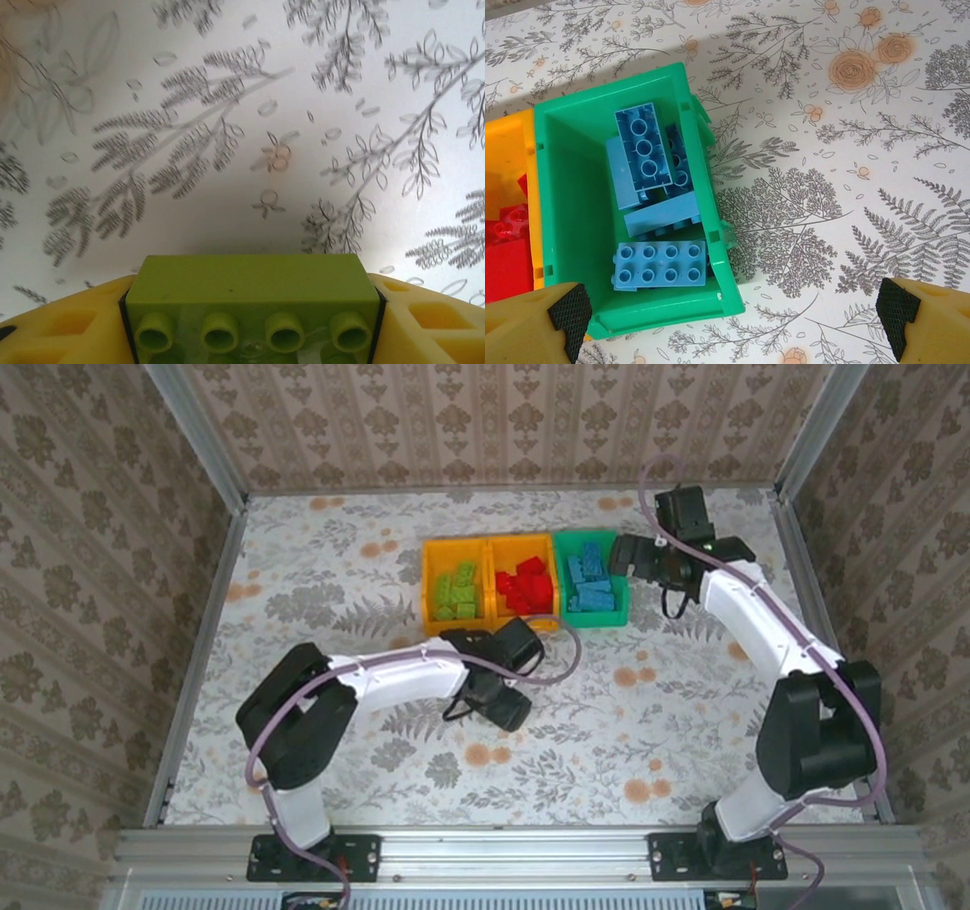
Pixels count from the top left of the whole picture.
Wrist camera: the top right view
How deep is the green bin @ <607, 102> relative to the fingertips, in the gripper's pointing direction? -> 155 millimeters
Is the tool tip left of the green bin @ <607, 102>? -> no
